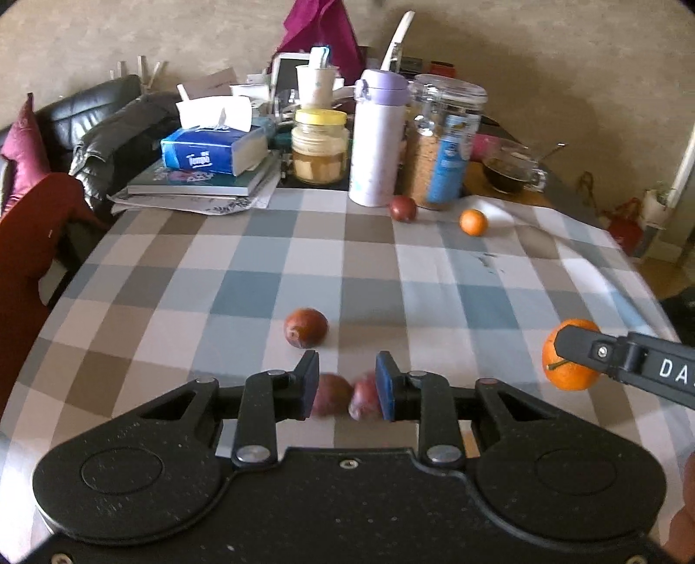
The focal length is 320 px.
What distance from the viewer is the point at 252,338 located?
28.1cm

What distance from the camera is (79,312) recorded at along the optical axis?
10.83 inches

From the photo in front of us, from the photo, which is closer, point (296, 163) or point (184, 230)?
point (184, 230)

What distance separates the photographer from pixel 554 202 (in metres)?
0.546

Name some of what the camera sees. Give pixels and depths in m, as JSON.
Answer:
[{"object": "blue label", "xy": [448, 143], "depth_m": 0.384}, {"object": "tissue box", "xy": [213, 152], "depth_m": 0.439}, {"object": "dark red fruit", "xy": [332, 396], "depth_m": 0.219}, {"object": "checked tablecloth", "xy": [435, 282], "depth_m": 0.351}, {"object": "lilac bottle", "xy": [377, 139], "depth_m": 0.388}, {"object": "yellow-lidded jar", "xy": [320, 148], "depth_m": 0.447}]

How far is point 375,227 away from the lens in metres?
0.418

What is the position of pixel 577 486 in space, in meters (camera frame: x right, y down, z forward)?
(0.044, 0.039, 0.041)

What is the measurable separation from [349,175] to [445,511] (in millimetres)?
523

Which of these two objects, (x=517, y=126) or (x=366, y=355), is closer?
(x=366, y=355)

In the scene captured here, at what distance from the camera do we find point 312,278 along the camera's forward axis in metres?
0.344

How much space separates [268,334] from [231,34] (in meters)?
1.525

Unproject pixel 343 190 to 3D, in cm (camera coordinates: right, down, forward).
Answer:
(-1.0, -14.2, 48.7)

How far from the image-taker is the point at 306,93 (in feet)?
1.545

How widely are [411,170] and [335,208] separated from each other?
0.399ft

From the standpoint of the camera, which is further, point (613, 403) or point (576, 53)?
point (576, 53)

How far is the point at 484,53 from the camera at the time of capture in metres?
1.135

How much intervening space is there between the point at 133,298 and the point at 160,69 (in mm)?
1585

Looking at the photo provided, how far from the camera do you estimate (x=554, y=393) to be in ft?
0.832
